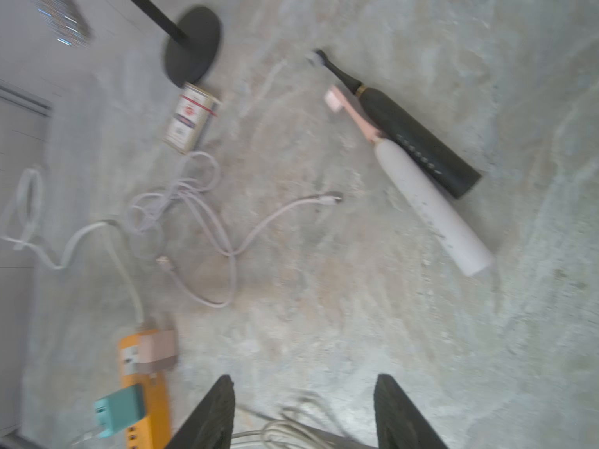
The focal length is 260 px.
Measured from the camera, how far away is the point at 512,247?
0.695ft

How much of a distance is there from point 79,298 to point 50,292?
12.1 centimetres

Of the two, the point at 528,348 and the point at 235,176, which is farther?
the point at 235,176

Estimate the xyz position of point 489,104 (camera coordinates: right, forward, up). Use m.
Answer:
(0.169, 0.235, 0.099)

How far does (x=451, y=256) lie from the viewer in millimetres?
231

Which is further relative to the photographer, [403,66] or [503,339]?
[403,66]

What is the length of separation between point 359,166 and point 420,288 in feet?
0.429

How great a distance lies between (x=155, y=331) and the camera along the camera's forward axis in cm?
38.1

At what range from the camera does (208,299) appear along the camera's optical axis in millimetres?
355

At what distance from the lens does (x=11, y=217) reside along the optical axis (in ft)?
2.057

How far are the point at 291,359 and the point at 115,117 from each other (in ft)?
1.769

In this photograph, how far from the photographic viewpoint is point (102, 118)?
1.803ft

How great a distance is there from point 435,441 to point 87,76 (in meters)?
0.810

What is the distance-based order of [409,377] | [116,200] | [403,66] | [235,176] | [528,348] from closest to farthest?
[528,348] < [409,377] < [403,66] < [235,176] < [116,200]

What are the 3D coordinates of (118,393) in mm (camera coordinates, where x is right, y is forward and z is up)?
(-224, 321, -196)

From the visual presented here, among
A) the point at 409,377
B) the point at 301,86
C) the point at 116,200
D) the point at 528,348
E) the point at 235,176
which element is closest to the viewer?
the point at 528,348

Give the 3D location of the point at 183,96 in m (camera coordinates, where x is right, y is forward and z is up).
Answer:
(-0.175, 0.409, 0.180)

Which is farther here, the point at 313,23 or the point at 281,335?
the point at 313,23

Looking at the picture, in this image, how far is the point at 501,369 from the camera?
20.2 cm

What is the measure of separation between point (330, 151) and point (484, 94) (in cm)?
14.9

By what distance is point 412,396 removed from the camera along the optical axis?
0.748 ft

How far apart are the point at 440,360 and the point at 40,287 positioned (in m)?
0.786

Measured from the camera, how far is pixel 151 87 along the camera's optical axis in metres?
0.484
